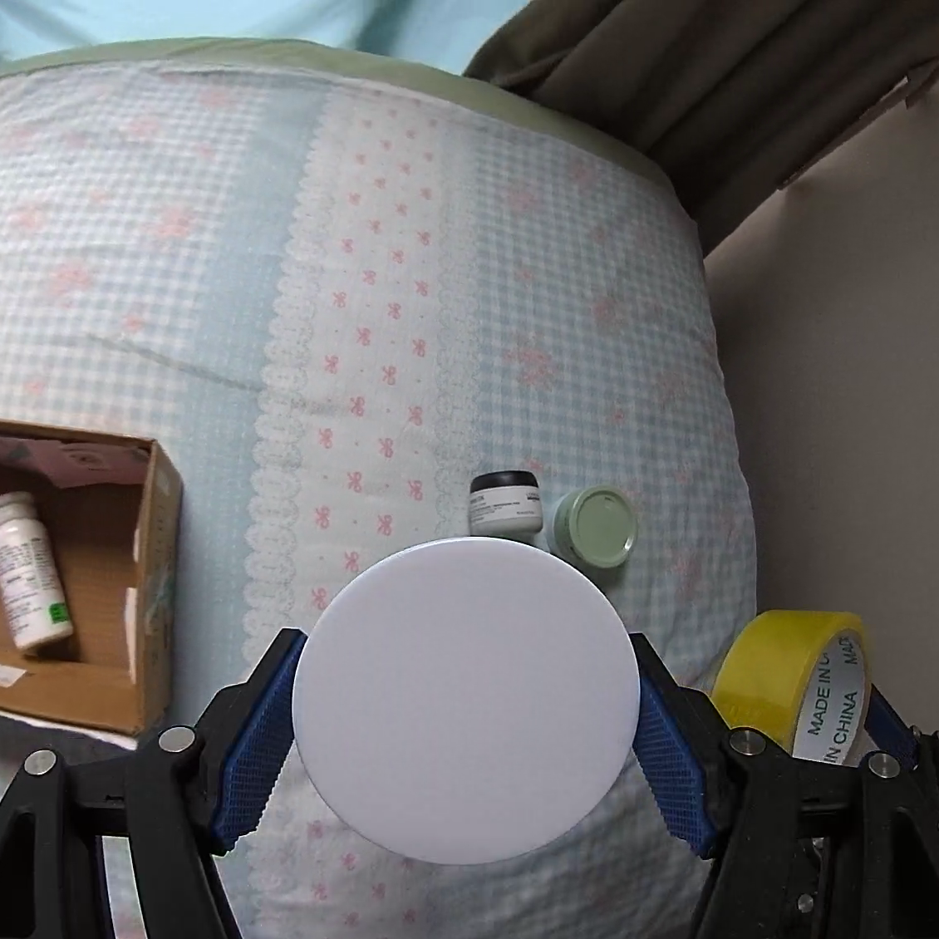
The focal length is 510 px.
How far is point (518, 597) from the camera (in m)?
0.091
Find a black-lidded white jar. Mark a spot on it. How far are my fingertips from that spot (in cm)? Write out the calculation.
Where the fingertips would meet: pixel (462, 642), depth ~ 13.1 cm
Black-lidded white jar: pixel (503, 502), depth ~ 37.8 cm
Ahead = object depth - fingertip depth = 37.8 - 13.1 = 24.7 cm
Right of the fingertips ~ 3.0 cm
Down from the fingertips ~ -4.0 cm
Straight-line distance = sqrt(ahead**2 + right**2 + down**2) = sqrt(24.7**2 + 3.0**2 + (-4.0)**2) = 25.2 cm
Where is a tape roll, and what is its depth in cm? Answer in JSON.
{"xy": [796, 672], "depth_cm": 16.3}
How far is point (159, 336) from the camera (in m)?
0.342
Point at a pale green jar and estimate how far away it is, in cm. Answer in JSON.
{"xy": [592, 527], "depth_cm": 40.8}
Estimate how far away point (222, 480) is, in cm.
35.3
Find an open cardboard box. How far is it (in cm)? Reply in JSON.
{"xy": [152, 598], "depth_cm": 25.4}
